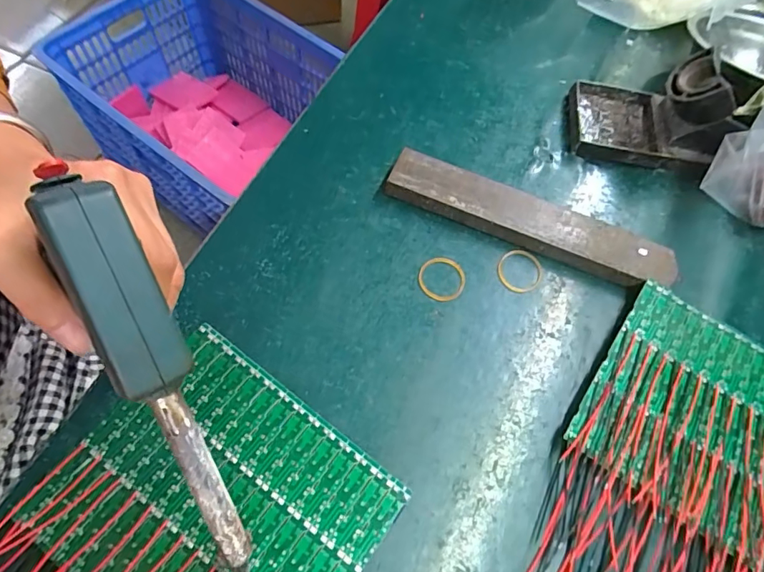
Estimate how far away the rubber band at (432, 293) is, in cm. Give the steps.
Edges: (417, 279), (466, 279)
Actual span ~ 3.2 cm
Span in pixels = 466 - 417 = 49 px
Focal length ~ 480 px
Depth = focal length * actual span / span in pixels = 480 * 3.2 / 49 = 31.3 cm
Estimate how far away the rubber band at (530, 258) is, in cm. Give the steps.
Edges: (496, 271), (542, 271)
Actual span ~ 3.2 cm
Span in pixels = 542 - 496 = 46 px
Depth = focal length * actual span / span in pixels = 480 * 3.2 / 46 = 33.4 cm
